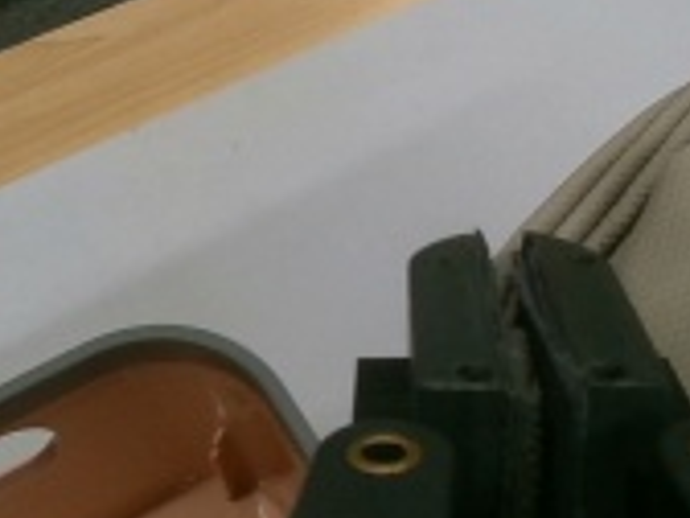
Judging by depth only, is the surface at (x=384, y=277) nearer to the viewer than the surface at (x=515, y=71)? Write 1 for yes and 0 for no. Answer: 1
Is it more than 27 centimeters from the camera to the surface at (x=347, y=150)? Write 1 for yes and 0 for no. Answer: 1
From this vantage point, how far off is the surface at (x=474, y=207), in cm? Just the number. Answer: 35.0
What's the straight distance from the surface at (x=232, y=421) over to the surface at (x=474, y=207), in cm? Just the number. Answer: 14.4
what is distance of the surface at (x=330, y=347) to the camera
Answer in cm. Just the number. Answer: 32.1
In the actual world, the surface at (x=330, y=347) is how far from the surface at (x=515, y=71), in cm? Just the number. Answer: 15.4
